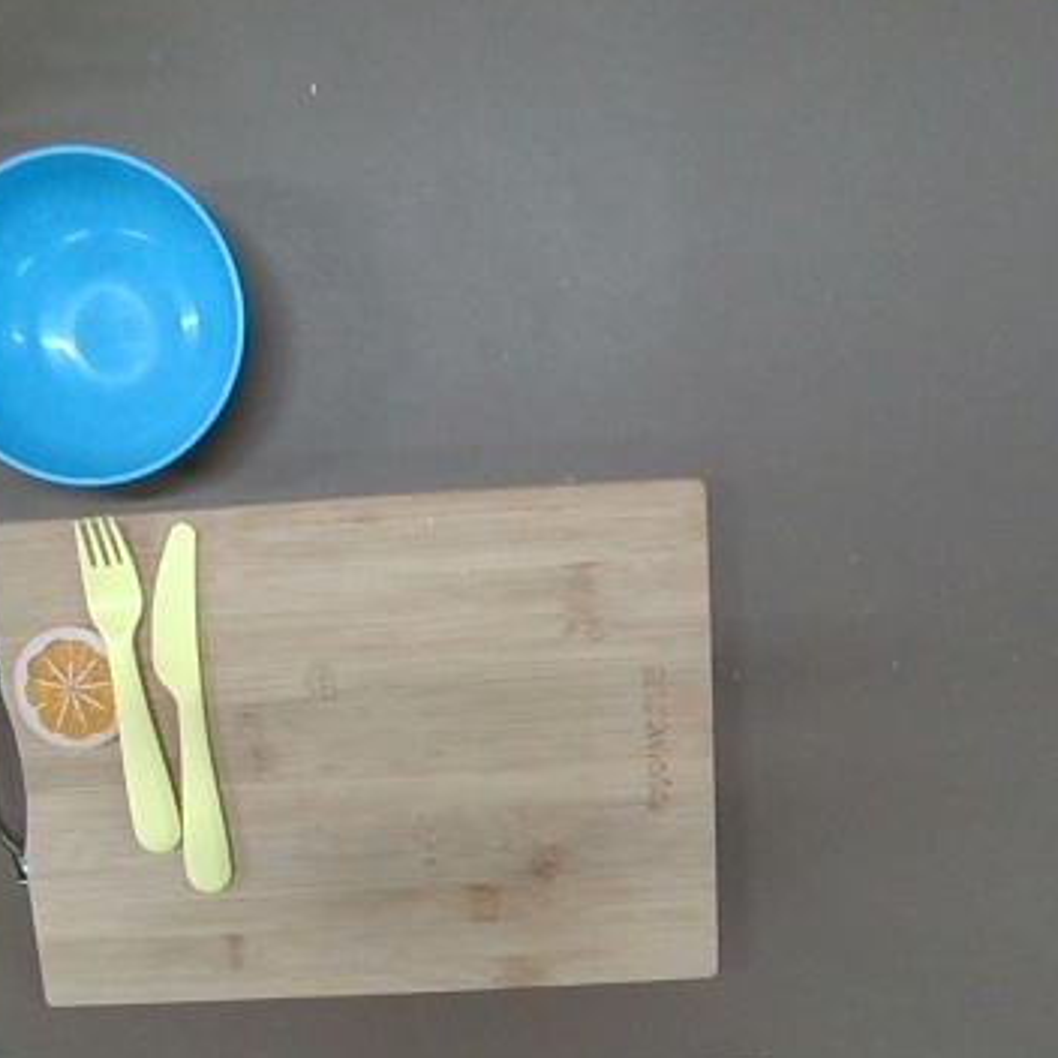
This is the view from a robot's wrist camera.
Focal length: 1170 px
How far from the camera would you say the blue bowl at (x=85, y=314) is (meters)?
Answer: ~0.508 m
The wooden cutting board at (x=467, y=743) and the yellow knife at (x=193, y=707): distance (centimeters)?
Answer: ~12.7 cm
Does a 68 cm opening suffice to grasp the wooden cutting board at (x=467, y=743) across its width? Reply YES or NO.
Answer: YES
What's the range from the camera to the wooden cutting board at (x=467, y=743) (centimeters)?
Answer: ~53.7 cm
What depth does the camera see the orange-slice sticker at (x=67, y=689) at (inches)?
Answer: ~21.1 in
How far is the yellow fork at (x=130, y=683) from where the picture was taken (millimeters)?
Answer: ~531 mm
